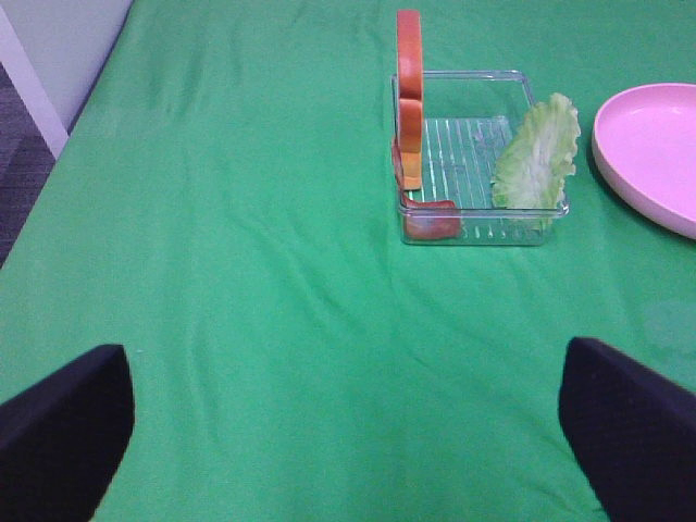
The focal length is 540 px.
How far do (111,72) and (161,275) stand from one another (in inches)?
12.33

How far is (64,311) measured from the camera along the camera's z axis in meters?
0.420

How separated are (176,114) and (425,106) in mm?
266

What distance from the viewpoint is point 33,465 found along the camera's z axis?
85 millimetres

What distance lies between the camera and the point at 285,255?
45.5 cm

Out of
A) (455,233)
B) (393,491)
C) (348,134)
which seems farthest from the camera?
(348,134)

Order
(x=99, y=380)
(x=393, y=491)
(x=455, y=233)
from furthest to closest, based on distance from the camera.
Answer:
(x=455, y=233) → (x=393, y=491) → (x=99, y=380)

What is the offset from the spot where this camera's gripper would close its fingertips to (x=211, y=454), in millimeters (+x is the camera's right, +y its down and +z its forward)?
(-87, 109, 230)

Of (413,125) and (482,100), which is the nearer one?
(413,125)

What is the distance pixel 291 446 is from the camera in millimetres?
353

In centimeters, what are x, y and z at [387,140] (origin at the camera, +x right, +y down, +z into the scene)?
(4.3, -9.9, 54.9)

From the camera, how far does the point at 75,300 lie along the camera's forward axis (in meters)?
0.427

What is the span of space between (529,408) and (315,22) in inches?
21.20

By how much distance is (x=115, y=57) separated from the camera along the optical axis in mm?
646

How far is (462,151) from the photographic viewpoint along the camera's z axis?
53.7cm

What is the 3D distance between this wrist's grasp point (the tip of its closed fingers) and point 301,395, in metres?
0.268

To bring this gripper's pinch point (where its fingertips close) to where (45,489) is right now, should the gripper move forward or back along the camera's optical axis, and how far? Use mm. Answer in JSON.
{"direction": "back", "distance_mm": 33}

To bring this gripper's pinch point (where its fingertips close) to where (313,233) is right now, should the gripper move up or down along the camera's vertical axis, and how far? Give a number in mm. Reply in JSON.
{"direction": "up", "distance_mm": 35}

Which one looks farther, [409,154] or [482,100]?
[482,100]

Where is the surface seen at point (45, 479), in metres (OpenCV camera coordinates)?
(-0.049, 0.039, 0.088)

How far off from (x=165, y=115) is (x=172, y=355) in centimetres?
28.8

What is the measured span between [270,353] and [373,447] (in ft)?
0.327

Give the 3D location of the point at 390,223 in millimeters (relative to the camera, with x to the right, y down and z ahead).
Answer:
(40, -12, 477)

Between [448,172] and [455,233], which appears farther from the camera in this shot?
[448,172]

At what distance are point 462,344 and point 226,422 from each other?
177mm

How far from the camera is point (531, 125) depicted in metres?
0.477

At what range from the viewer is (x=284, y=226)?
475 millimetres
